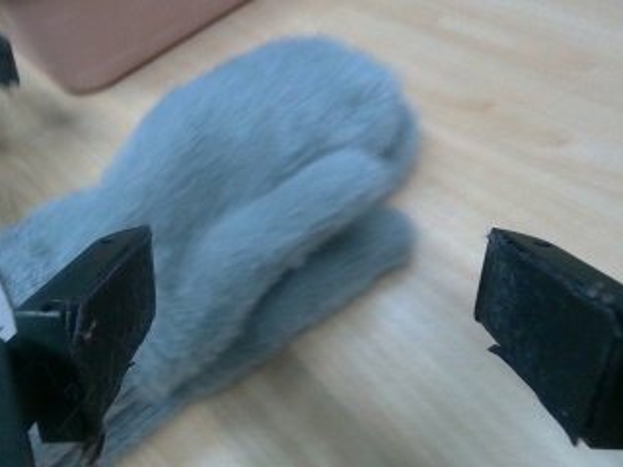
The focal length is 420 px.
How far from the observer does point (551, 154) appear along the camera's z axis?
0.22 metres

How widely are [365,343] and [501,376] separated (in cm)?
5.0

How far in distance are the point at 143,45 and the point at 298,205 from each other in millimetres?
214

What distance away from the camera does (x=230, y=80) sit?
0.17 m

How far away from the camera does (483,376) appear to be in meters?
0.16

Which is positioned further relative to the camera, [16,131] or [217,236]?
[16,131]

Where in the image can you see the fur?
[271, 183]

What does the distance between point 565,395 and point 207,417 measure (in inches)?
4.98

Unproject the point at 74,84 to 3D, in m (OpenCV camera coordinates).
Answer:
(-0.160, -0.101, 0.272)

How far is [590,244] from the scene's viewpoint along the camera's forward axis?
19.2cm

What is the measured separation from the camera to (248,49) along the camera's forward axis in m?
0.30

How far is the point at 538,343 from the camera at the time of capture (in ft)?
0.26

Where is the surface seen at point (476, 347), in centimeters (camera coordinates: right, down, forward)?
(6.3, 4.4, 17.0)

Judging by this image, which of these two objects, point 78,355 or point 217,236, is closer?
point 78,355

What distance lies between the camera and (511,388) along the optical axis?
0.16 metres

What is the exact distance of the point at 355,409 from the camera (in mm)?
159

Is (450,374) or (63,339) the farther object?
(450,374)

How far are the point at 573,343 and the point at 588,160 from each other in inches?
7.23
